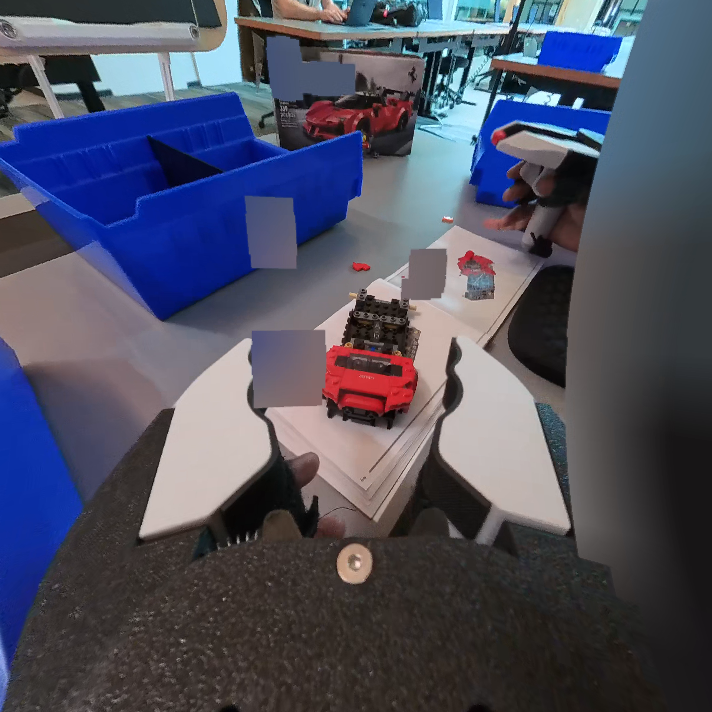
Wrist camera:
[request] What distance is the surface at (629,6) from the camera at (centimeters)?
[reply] 418.8 cm
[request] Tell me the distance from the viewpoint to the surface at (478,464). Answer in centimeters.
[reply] 7.0 cm
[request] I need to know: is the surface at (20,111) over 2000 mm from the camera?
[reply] yes
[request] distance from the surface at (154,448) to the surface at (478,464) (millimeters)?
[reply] 80 mm
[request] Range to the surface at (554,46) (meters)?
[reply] 1.275 m
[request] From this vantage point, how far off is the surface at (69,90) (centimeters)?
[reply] 296.7 cm
